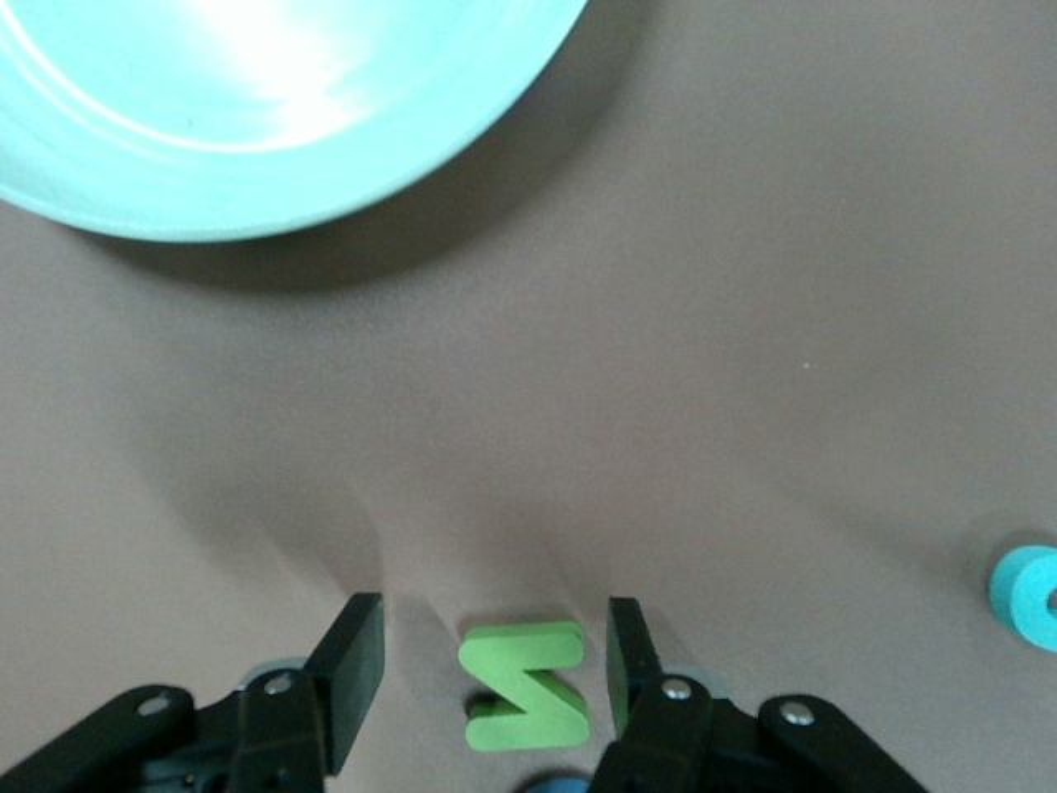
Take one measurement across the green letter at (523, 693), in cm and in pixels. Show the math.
Real span ≈ 3.2 cm
Endpoints: (519, 623), (527, 748)
Span in pixels = √((527 - 519)² + (748 - 623)²) = 125 px
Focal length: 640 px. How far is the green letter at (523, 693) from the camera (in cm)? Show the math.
Depth = focal length × real span / span in pixels = 640 × 3.2 / 125 = 16.4 cm
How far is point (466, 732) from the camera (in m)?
0.163
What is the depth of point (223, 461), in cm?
16.9
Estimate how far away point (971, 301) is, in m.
0.163
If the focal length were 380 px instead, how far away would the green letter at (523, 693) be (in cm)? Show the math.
Depth = focal length × real span / span in pixels = 380 × 3.2 / 125 = 9.7 cm
